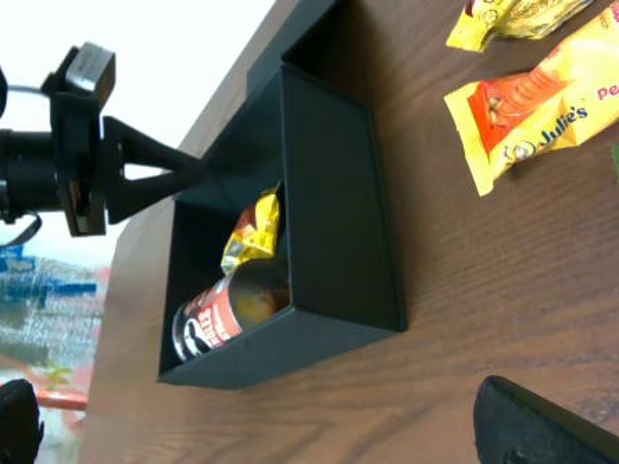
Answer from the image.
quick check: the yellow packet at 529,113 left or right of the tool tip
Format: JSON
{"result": "right"}

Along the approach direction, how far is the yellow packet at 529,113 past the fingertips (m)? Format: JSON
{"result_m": 0.134}

